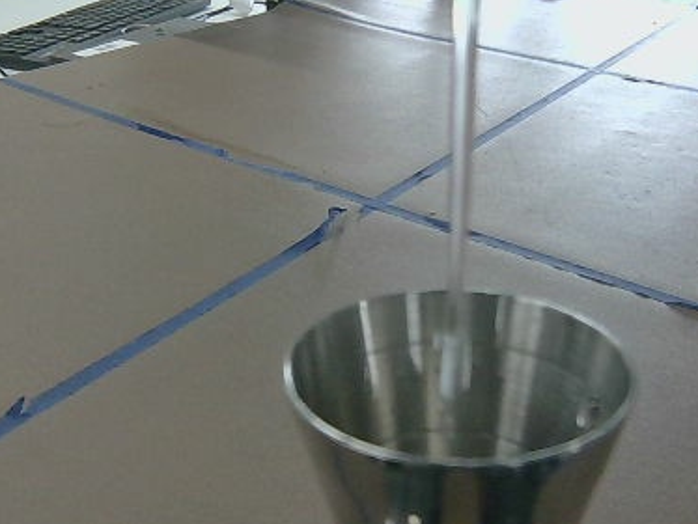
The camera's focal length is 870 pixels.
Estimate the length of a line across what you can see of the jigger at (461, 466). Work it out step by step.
True size ~ 4.1 cm
Opposite edges: (316, 466), (601, 466)
Size in pixels = 601 - 316 = 285 px
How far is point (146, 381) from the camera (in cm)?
38.6
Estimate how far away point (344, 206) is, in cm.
56.0
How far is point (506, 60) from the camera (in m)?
0.895
